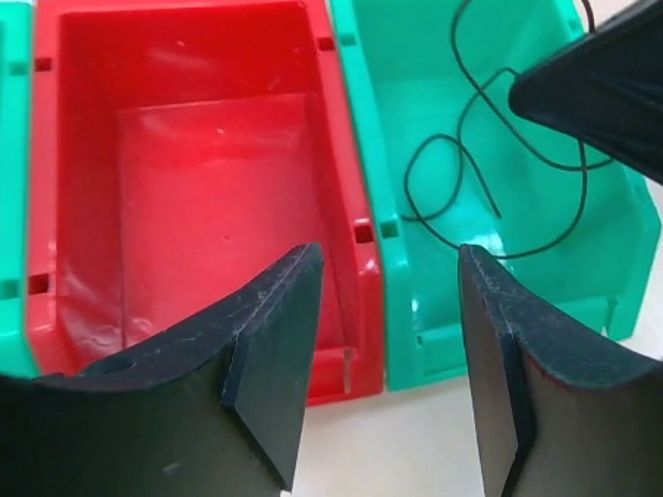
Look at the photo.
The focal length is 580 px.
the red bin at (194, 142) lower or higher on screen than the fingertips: higher
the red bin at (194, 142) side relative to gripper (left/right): left
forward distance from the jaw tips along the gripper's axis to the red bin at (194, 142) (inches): 5.1
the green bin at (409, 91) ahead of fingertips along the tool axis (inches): 6.9
